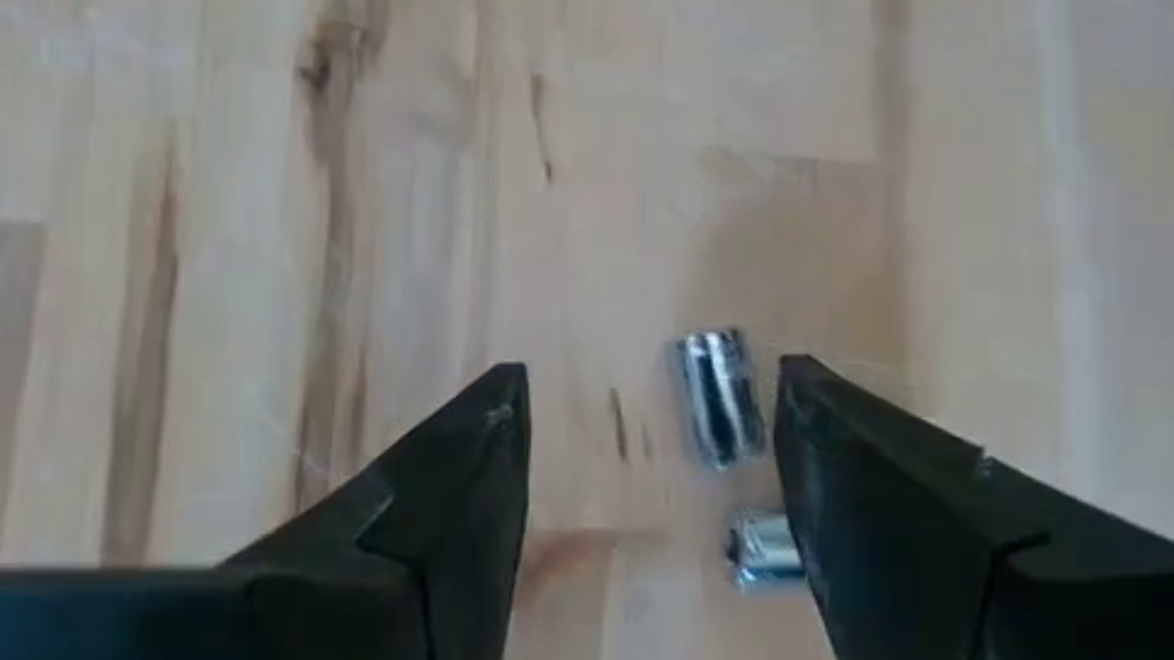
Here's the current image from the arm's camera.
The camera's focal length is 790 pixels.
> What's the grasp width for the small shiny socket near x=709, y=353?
1.5 cm
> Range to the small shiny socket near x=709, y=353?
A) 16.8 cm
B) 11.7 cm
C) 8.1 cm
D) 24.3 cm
A
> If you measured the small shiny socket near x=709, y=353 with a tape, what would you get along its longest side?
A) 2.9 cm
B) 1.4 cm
A
